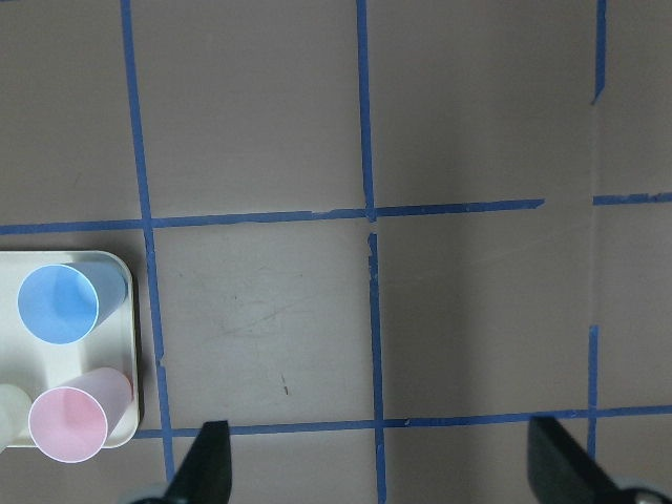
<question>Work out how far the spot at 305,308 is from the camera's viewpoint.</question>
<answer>53.5cm</answer>
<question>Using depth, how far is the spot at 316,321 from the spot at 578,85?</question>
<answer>37.1cm</answer>
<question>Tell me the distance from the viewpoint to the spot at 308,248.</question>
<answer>52.7cm</answer>
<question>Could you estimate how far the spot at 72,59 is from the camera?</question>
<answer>50.1cm</answer>
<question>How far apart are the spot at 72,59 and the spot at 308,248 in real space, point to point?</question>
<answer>31.1cm</answer>
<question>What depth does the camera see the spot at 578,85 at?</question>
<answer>50.4cm</answer>
